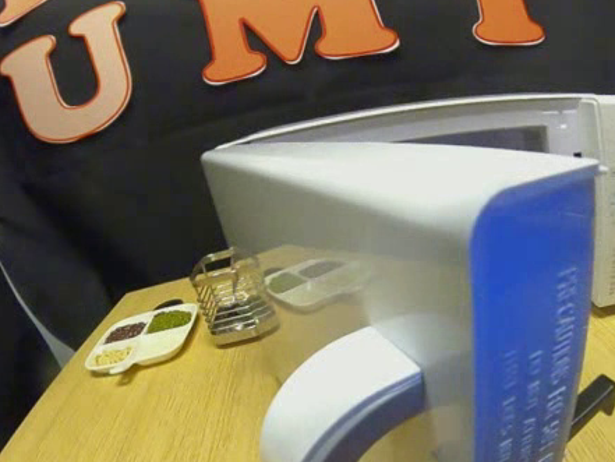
<question>How far from the camera would you say the spot at 265,3 is? Use a full sentence.</question>
<answer>By my estimate, the spot at 265,3 is 752 millimetres from the camera.</answer>
<question>What's the depth to the spot at 283,441? Use a full sentence.</question>
<answer>The photo places the spot at 283,441 at a depth of 85 millimetres.</answer>
<question>Let me know the depth of the spot at 403,122. Use a full sentence.</question>
<answer>Looking through the camera, the spot at 403,122 is about 393 millimetres away.</answer>
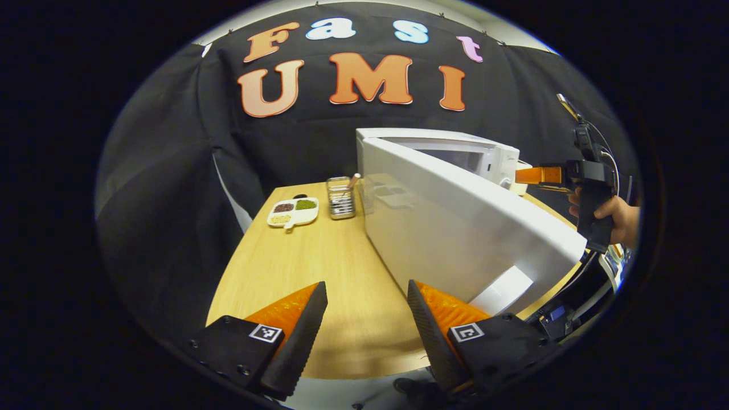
<question>How far from the camera would you say the table @ 319,273 is? Use a full sentence.</question>
<answer>By my estimate, the table @ 319,273 is 352 millimetres from the camera.</answer>
<question>What's the depth to the spot at 365,78? Use a full sentence.</question>
<answer>The photo places the spot at 365,78 at a depth of 595 millimetres.</answer>
<question>Let me know the depth of the spot at 335,173. Use a full sentence.</question>
<answer>Looking through the camera, the spot at 335,173 is about 851 millimetres away.</answer>
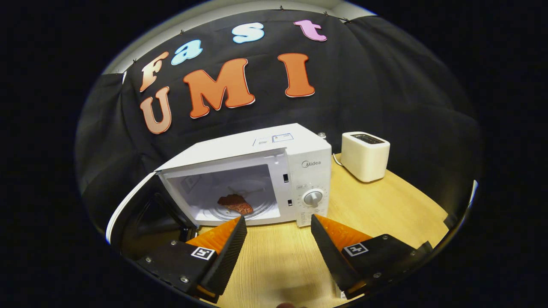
<question>How far from the camera would you say the spot at 259,238 is? Use a full sentence.</question>
<answer>By my estimate, the spot at 259,238 is 296 millimetres from the camera.</answer>
<question>What's the depth to the white microwave oven @ 278,149? Use a full sentence.</question>
<answer>The photo places the white microwave oven @ 278,149 at a depth of 236 millimetres.</answer>
<question>Let me know the depth of the white toaster @ 364,155. Use a full sentence.</question>
<answer>Looking through the camera, the white toaster @ 364,155 is about 380 millimetres away.</answer>
